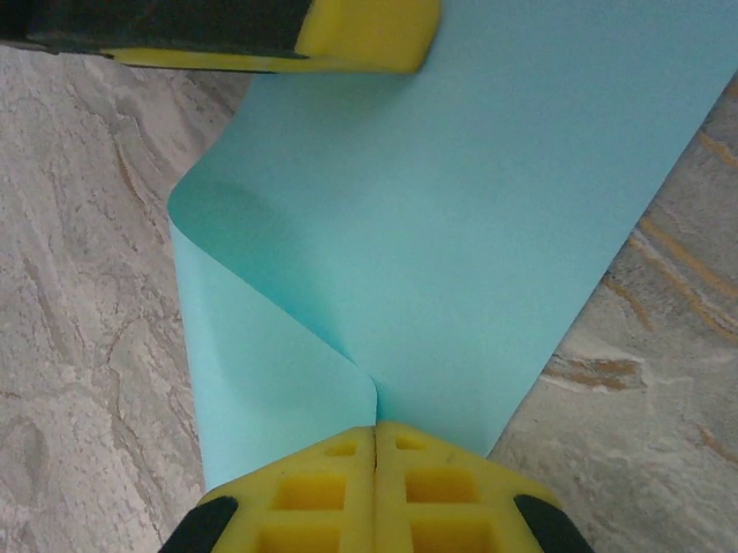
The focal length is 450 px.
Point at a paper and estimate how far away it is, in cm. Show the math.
Position in the image: (404, 236)
Edges: (177, 262), (646, 205)
Span in the image = sqrt((646 - 177)^2 + (262 - 205)^2) = 472 px
Physical span: about 11.1 cm
Distance = focal length * physical span / span in the image = 450 * 11.1 / 472 = 10.6 cm
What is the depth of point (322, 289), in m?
0.107
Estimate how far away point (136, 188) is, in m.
0.139
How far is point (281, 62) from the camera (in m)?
0.076
